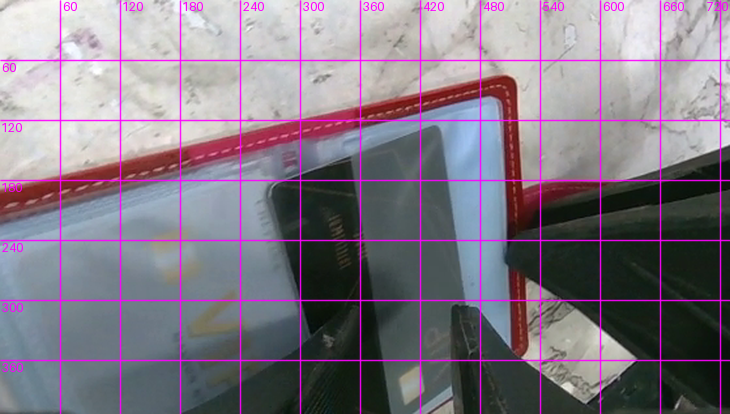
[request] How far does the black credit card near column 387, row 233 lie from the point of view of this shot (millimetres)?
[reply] approximately 156 millimetres
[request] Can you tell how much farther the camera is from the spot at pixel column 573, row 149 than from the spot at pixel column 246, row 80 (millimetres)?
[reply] approximately 68 millimetres
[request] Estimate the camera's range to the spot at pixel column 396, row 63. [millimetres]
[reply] approximately 159 millimetres
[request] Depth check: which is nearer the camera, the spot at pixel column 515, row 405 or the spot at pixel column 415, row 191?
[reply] the spot at pixel column 515, row 405
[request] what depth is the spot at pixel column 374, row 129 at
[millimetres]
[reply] approximately 152 millimetres
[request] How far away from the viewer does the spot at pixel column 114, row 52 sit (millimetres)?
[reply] approximately 124 millimetres
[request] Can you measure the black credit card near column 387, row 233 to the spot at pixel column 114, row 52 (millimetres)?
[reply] approximately 76 millimetres
